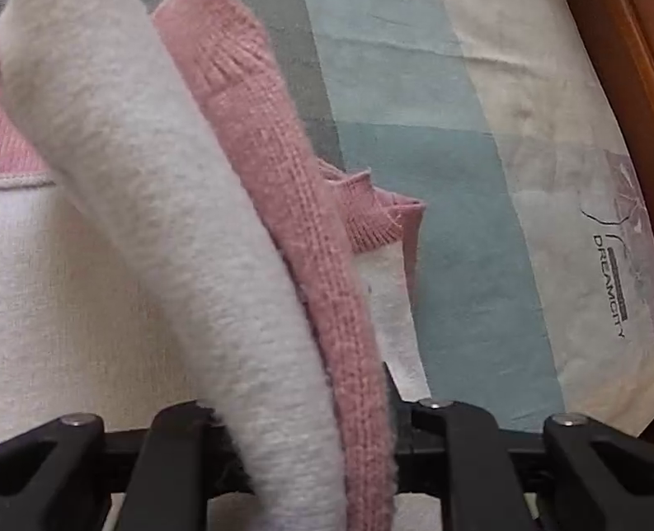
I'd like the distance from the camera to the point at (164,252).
0.095 meters
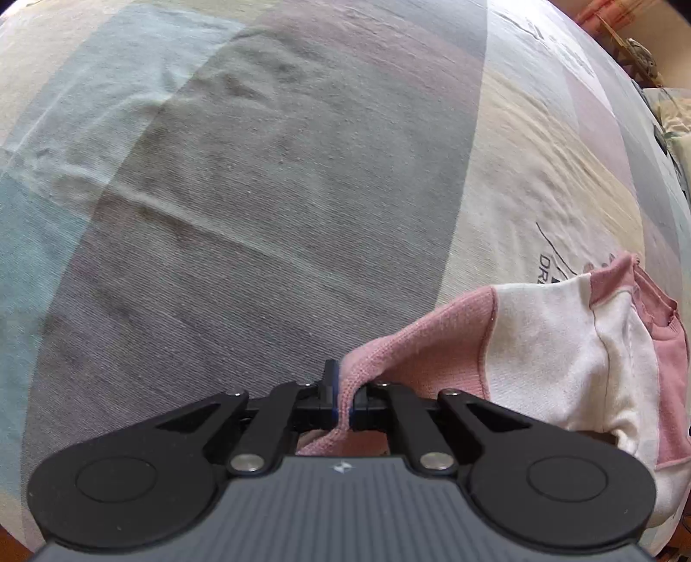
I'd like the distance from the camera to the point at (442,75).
0.249 meters
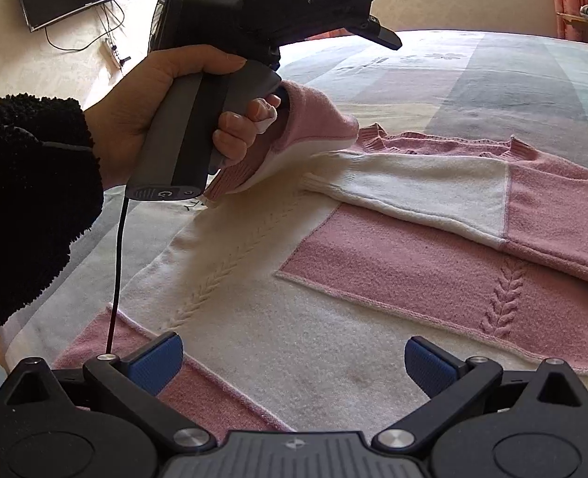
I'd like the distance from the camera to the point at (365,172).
0.371 meters
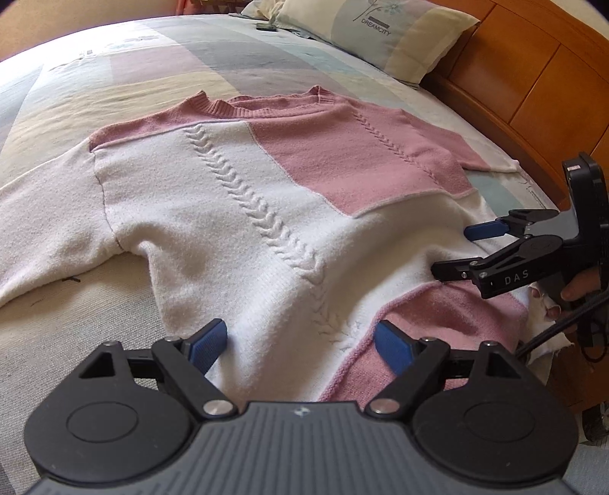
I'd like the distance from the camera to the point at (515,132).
0.615 meters
